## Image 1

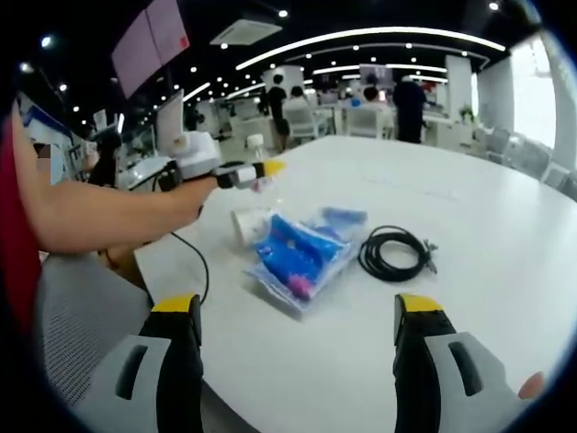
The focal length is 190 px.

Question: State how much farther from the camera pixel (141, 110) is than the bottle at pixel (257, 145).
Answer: Subtracting the depth of the bottle at pixel (257, 145) from that of pixel (141, 110) gives 80.9 cm.

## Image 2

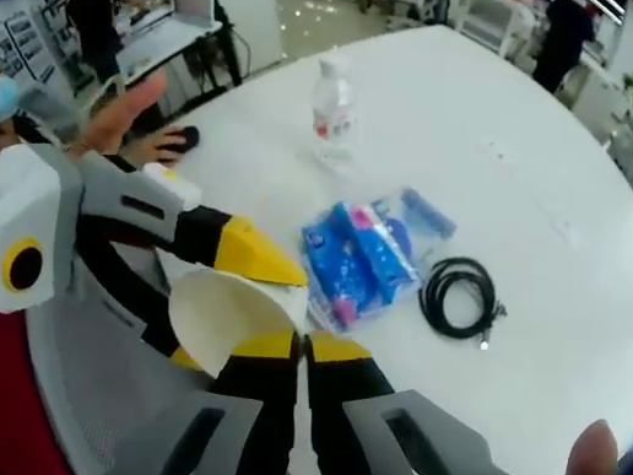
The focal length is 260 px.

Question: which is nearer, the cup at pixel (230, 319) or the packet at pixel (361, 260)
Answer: Of the cup at pixel (230, 319) and the packet at pixel (361, 260), the camera is closer to the cup.

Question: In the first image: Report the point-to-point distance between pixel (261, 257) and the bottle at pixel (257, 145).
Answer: A string stretched from pixel (261, 257) to the bottle at pixel (257, 145) would measure 21.3 cm.

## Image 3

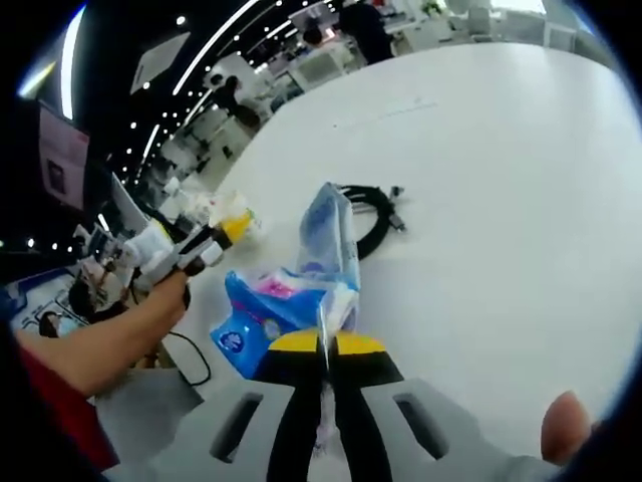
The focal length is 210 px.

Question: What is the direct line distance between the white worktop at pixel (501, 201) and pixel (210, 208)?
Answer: The white worktop at pixel (501, 201) and pixel (210, 208) sit about 44.5 cm from each other.

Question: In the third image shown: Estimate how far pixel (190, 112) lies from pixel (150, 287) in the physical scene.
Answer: Measured in 3D, the distance from pixel (150, 287) to pixel (190, 112) is 604.2 cm.

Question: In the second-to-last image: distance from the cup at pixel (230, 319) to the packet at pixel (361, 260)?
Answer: The 3D distance between the cup at pixel (230, 319) and the packet at pixel (361, 260) comes to 19.6 cm.

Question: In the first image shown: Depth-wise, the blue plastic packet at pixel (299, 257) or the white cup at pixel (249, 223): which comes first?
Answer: Of the blue plastic packet at pixel (299, 257) and the white cup at pixel (249, 223), the camera is closer to the blue plastic packet.

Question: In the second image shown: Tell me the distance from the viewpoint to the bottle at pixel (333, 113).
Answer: The camera sees the bottle at pixel (333, 113) at a depth of 29.8 cm.

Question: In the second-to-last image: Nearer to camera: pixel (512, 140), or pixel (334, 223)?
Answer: Between pixel (512, 140) and pixel (334, 223), the one more in the foreground is pixel (334, 223).

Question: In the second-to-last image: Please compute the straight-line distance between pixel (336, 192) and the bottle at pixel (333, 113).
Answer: Pixel (336, 192) and the bottle at pixel (333, 113) sit about 11.8 cm from each other.

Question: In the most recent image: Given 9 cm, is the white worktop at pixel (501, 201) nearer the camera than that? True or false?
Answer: False

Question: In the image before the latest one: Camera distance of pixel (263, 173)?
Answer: From the lens, pixel (263, 173) is about 39.8 cm away.

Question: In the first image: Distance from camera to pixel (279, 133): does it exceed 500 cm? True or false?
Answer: False

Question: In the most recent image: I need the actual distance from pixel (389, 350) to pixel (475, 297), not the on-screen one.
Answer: Between pixel (389, 350) and pixel (475, 297), the distance is 8.5 cm.

